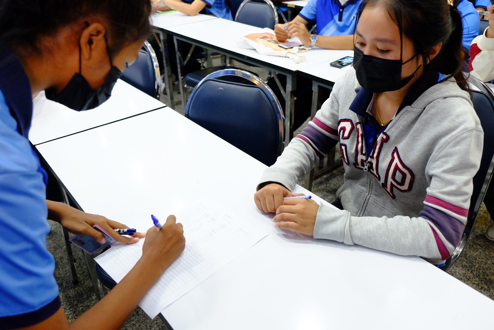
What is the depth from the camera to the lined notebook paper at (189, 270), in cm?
84.0
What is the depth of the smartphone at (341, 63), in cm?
205.5
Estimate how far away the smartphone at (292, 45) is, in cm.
234.0
